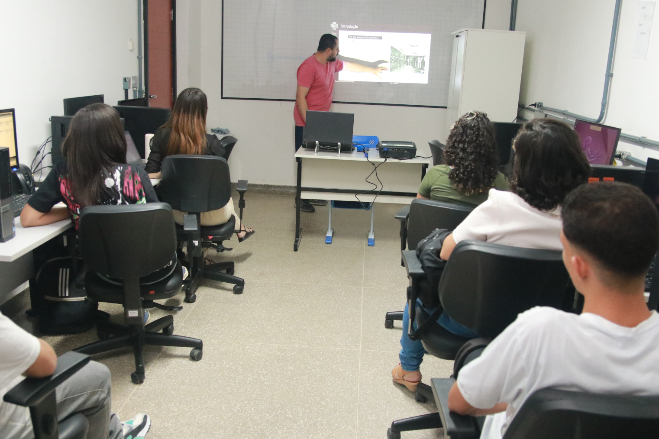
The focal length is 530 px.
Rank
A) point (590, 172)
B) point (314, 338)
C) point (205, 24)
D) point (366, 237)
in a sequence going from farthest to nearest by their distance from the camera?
point (205, 24)
point (366, 237)
point (314, 338)
point (590, 172)

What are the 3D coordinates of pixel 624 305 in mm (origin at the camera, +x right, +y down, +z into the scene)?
(509, 148, 915)

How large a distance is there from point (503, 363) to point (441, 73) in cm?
484

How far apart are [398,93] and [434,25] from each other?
74cm

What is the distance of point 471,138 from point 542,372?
1.51 meters

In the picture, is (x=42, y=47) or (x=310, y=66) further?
(x=310, y=66)

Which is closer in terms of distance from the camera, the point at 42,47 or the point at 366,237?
the point at 42,47

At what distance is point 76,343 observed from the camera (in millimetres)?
2537

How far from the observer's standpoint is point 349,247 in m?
4.09

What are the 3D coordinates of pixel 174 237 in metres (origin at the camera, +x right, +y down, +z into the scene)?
(-0.64, 0.08, 2.18)

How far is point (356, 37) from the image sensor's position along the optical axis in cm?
530

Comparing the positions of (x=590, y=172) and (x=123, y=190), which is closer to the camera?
(x=590, y=172)

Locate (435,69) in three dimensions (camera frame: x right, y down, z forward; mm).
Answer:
(1079, -1519, 5379)

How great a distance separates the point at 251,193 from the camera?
18.4 feet

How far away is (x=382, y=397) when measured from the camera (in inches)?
87.1

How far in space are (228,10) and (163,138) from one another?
2.87 meters

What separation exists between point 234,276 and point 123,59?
210 centimetres

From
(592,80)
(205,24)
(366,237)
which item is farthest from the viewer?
(205,24)

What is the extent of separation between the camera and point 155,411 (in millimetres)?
2064

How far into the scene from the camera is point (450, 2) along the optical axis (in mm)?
5250

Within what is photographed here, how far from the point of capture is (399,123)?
5.52 metres

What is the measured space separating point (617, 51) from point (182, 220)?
2.82 meters

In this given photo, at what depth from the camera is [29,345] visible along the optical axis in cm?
110
